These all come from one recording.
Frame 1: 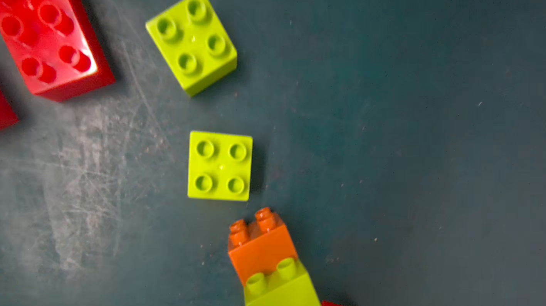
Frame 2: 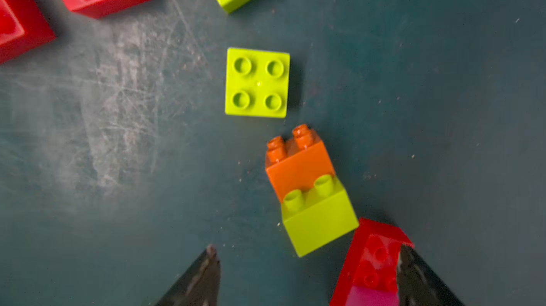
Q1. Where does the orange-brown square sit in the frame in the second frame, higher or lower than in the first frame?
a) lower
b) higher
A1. b) higher

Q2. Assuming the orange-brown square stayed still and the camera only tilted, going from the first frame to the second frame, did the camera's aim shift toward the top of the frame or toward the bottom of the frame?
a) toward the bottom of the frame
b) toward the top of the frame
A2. a) toward the bottom of the frame

